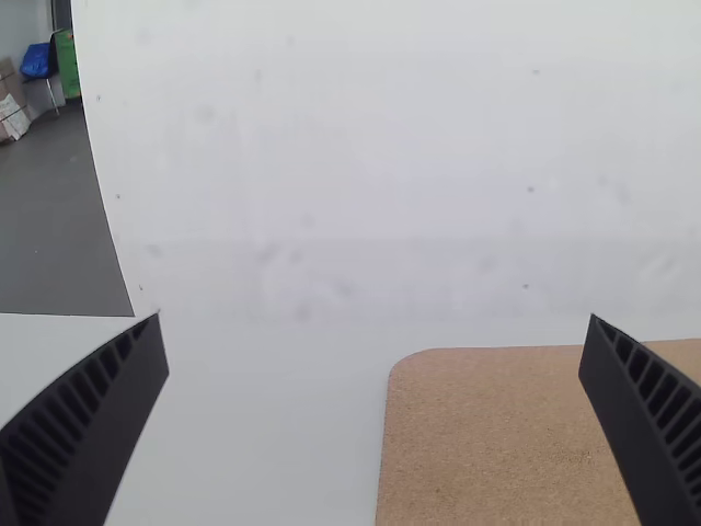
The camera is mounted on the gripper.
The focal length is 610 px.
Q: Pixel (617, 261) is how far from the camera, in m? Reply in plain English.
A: The depth of pixel (617, 261) is 0.760 metres.
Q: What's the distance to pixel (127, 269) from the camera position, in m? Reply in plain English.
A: From the viewpoint of this photo, pixel (127, 269) is 0.822 metres away.
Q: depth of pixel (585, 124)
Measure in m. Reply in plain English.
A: Pixel (585, 124) appears at a camera distance of 0.669 metres.
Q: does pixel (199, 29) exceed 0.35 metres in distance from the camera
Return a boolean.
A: True
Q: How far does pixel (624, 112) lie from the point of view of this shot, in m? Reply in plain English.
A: From where the picture was taken, pixel (624, 112) is about 0.654 metres away.
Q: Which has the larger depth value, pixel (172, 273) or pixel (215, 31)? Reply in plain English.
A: Of the two, pixel (172, 273) and pixel (215, 31), the farther is pixel (172, 273).
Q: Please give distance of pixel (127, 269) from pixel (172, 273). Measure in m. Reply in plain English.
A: Measured in 3D, the distance from pixel (127, 269) to pixel (172, 273) is 0.075 metres.
